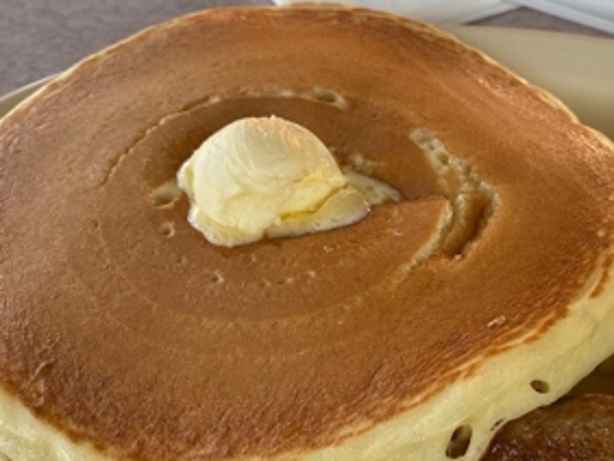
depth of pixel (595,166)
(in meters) That's 0.390 m.
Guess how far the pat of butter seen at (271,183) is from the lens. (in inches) It's about 13.9 in away.
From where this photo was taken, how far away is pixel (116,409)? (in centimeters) Approximately 32.5 cm.
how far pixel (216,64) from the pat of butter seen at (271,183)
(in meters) Straight line: 0.065 m.
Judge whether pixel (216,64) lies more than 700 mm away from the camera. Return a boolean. false
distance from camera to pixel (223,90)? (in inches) I'd estimate 15.6 in.
